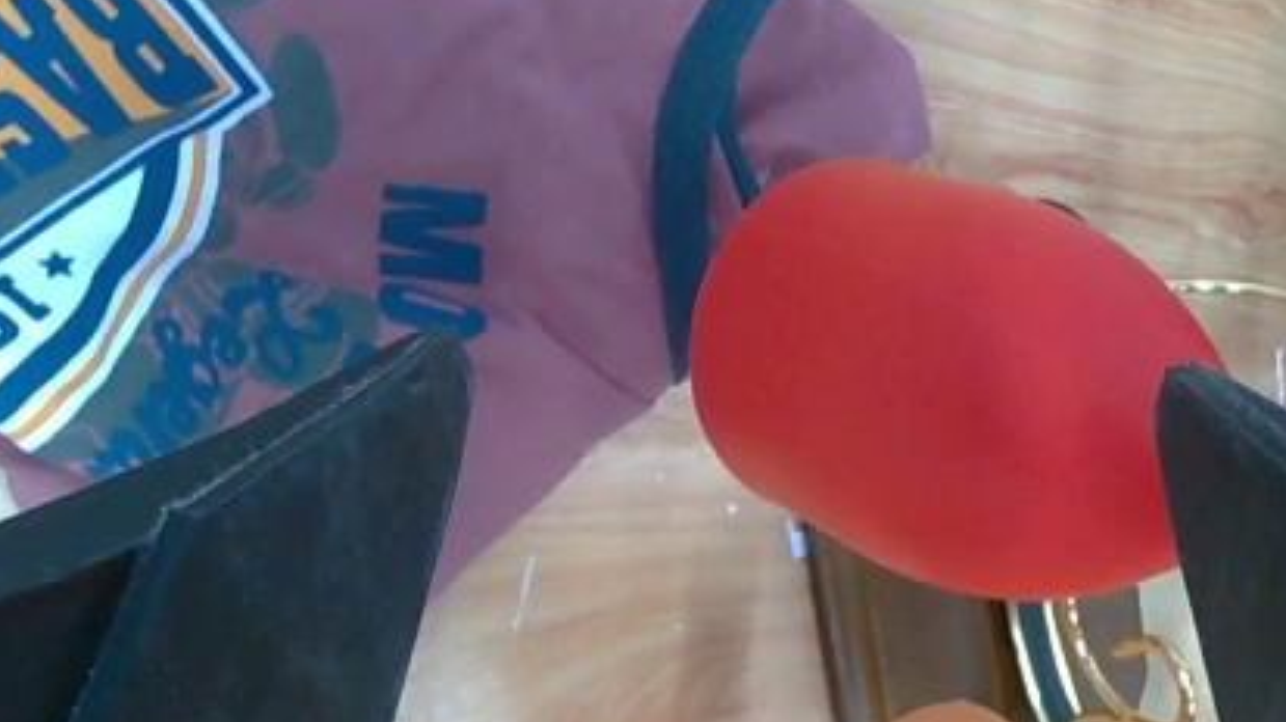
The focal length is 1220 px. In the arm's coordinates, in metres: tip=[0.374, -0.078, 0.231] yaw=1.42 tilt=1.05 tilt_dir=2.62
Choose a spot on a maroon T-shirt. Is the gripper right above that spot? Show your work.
Maroon T-shirt: at (316, 20)
Where the gripper would land: (390, 324)
Offset right in the picture ≈ -0.029 m
Offset up in the picture ≈ 0.076 m
Picture right, in the arm's axes = (cos(yaw), sin(yaw)) = (cos(1.42), sin(1.42)) = (0.150, 0.989)
Picture up, in the arm's axes = (-sin(yaw), cos(yaw)) = (-0.989, 0.150)
Move = offset right × picture right + offset up × picture up = -0.029 × (0.150, 0.989) + 0.076 × (-0.989, 0.150) = (-0.080, -0.017) m
New position = tip + move = (0.374, -0.078) + (-0.080, -0.017) = (0.294, -0.095) m
Distance to move = √((-0.080)² + (-0.017)²) = 0.082 m
Lined up (within 0.02 m)? 0.082 ≥ 0.02, so no
